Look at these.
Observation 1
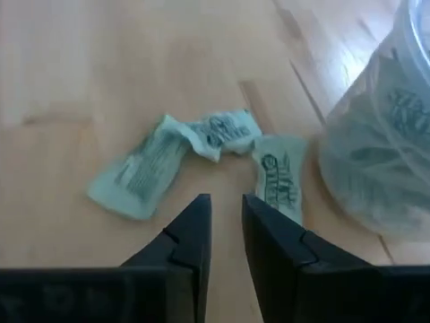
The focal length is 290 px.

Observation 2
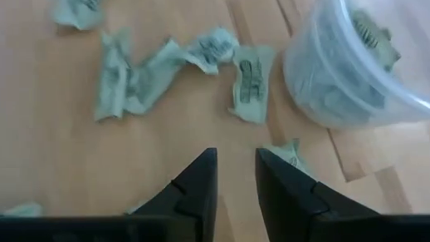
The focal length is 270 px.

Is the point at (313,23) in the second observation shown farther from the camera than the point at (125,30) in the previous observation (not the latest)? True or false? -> False
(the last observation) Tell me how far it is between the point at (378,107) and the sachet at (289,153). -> 62 millimetres
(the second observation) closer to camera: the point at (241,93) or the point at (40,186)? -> The point at (40,186)
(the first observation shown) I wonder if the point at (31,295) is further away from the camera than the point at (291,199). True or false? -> False
